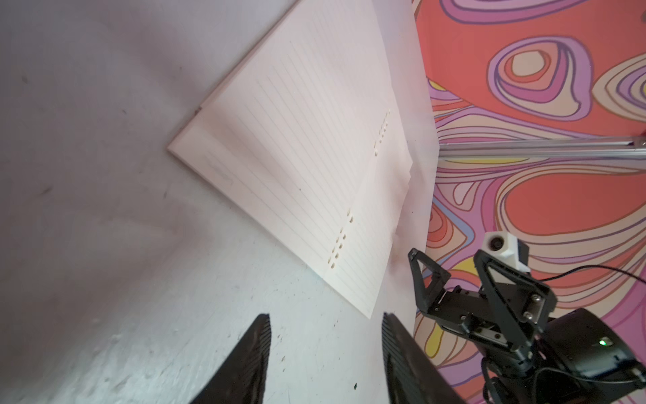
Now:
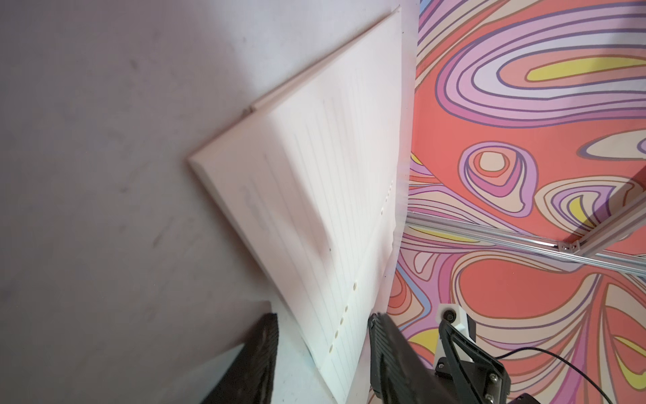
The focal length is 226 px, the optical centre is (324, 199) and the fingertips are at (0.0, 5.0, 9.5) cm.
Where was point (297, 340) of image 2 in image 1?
[293, 257]
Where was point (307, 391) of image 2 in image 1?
[321, 294]
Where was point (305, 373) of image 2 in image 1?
[313, 281]
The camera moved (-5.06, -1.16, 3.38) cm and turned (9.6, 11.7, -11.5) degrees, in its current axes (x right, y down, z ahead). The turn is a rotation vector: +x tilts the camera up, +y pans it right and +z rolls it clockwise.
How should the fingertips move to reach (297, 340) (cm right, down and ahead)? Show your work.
Match in image 1: (293, 257)
Lens distortion: small
With the camera's turn undone = (293, 257) rotated by (-9.6, -11.7, 11.5) degrees = (224, 291)
Disparity in x = 224 - 297 = -73 px
Pixels from centre = 224 - 324 = -100 px
Depth = (focal length * move right - pixels from centre * move ahead) / disparity = (226 * (-5.06) - (-100) * 3.38) / (-73) = (-1143.56 - (-338)) / (-73) = -805.56 / (-73) = 11.0 cm
Right of the camera: about -1.3 cm
Down from the camera: about 6.4 cm
Offset = (right, down, depth) - fingertips = (-1.3, 6.4, 11.0) - (0.0, 5.0, 9.5) = (-1.3, 1.4, 1.5) cm
Between the fingers? no
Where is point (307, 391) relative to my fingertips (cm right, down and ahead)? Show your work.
Match in image 1: (321, 294)
Lens distortion: small
With the camera's turn undone = (321, 294) rotated by (-9.6, -11.7, 11.5) degrees = (246, 339)
Disparity in x = 246 - 307 = -61 px
Pixels from centre = 246 - 324 = -78 px
Depth = (focal length * move right - pixels from centre * move ahead) / disparity = (226 * (-5.06) - (-78) * 3.38) / (-61) = (-1143.56 - (-263.64)) / (-61) = -879.92 / (-61) = 14.4 cm
Right of the camera: about -1.1 cm
Down from the camera: about 11.5 cm
Offset = (right, down, depth) - fingertips = (-1.1, 11.5, 14.4) - (0.0, 5.0, 9.5) = (-1.1, 6.5, 4.9) cm
Between the fingers? no
